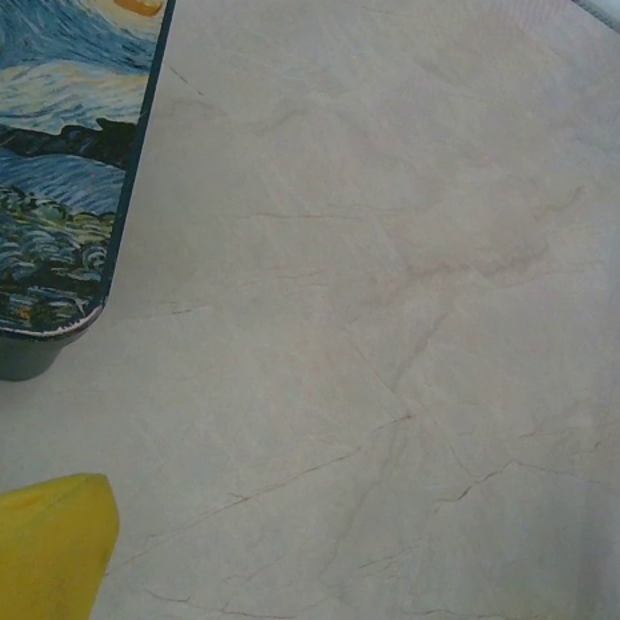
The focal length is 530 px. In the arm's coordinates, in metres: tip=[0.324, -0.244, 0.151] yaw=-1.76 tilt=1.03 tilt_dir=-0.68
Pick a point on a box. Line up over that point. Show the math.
Box: at (35, 182)
Going straight down, the gripper lands at: (148, 512)
Error right in the picture ≈ -0.062 m
Error up in the picture ≈ 0.073 m
Picture right, in the arm's axes = (cos(yaw), sin(yaw)) = (cos(-1.76), sin(-1.76)) = (-0.188, -0.982)
Picture up, in the arm's axes = (-sin(yaw), cos(yaw)) = (0.982, -0.188)
Move = error right × picture right + error up × picture up = -0.062 × (-0.188, -0.982) + 0.073 × (0.982, -0.188) = (0.083, 0.047) m
Goal = tip + move = (0.324, -0.244) + (0.083, 0.047) = (0.407, -0.197) m
Distance to move = √(0.083² + 0.047²) = 0.095 m
Lined up already (within 0.02 m)? 0.095 ≥ 0.02, so no
